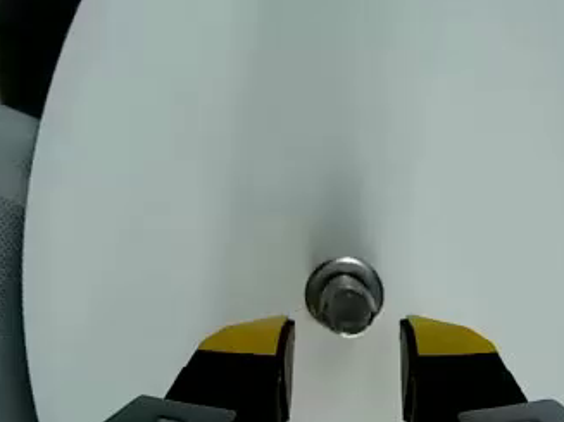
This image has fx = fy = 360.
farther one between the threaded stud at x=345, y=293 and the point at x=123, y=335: the point at x=123, y=335
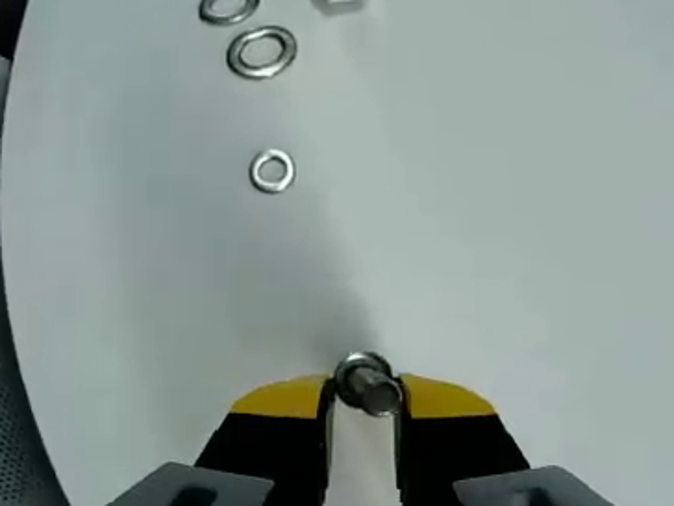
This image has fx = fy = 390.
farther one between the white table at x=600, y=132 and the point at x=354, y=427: the white table at x=600, y=132
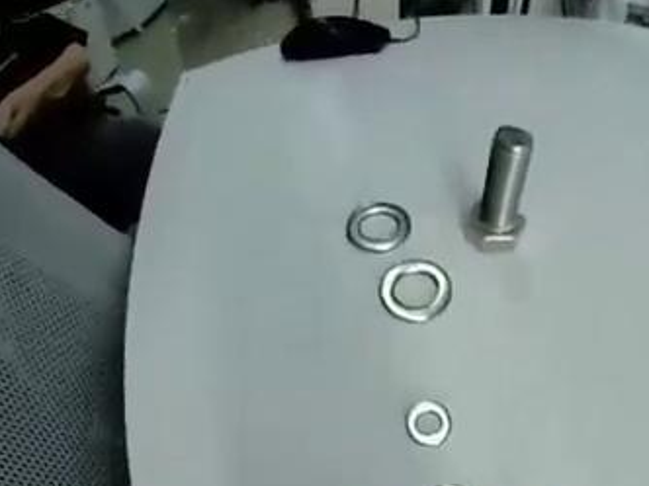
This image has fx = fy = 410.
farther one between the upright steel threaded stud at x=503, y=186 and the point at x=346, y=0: the point at x=346, y=0
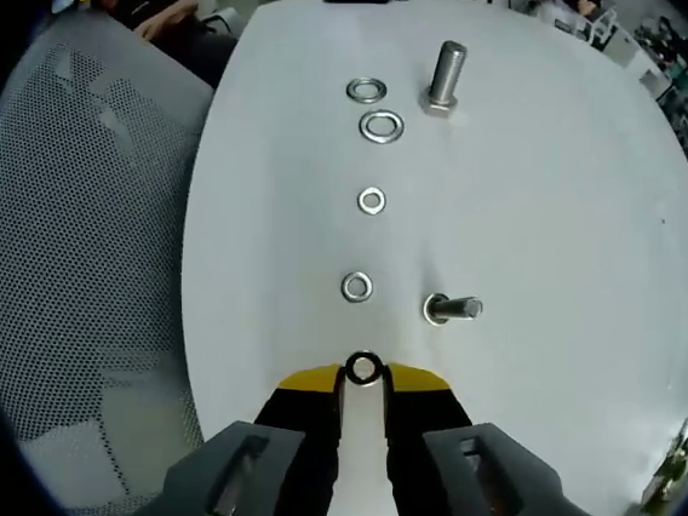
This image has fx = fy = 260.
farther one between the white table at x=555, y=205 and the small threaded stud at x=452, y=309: the white table
